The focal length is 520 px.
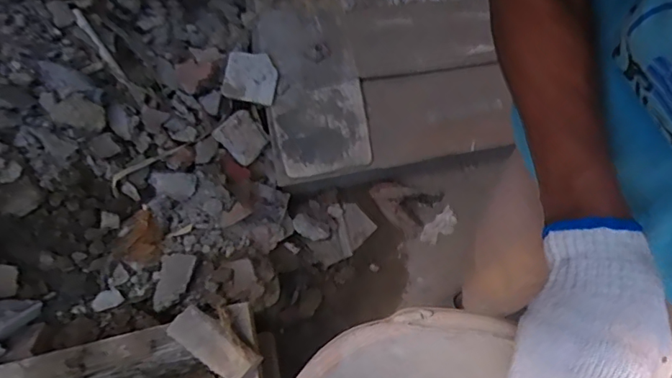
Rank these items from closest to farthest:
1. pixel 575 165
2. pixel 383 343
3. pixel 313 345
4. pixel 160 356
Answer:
pixel 575 165 < pixel 383 343 < pixel 160 356 < pixel 313 345

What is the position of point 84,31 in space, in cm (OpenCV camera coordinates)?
(-49.4, -31.0, 110.3)

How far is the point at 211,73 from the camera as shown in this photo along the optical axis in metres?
1.215

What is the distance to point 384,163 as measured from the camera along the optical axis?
1.115 metres

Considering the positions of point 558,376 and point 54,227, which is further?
point 54,227

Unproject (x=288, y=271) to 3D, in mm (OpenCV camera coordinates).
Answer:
(-98, 177, 1122)

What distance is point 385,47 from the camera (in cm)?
126.2

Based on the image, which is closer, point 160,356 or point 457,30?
point 160,356

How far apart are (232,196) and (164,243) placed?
153 millimetres

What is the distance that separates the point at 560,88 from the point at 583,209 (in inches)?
3.28

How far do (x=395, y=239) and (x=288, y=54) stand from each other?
50.0 cm

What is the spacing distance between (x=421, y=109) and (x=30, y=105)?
75.4cm

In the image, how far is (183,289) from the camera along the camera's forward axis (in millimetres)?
969

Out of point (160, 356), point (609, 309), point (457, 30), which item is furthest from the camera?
point (457, 30)

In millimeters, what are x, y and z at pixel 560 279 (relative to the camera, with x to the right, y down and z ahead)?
(149, 60, 329)

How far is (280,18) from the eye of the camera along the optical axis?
131.5 centimetres

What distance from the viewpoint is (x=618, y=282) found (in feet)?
0.999

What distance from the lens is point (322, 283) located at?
114.7cm

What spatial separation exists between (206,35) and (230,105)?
0.658ft

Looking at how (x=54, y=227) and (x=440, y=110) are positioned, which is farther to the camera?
(x=440, y=110)

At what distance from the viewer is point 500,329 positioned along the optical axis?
0.362 metres

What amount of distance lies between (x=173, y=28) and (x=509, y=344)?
1.102 m

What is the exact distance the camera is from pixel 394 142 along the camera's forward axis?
112.8cm
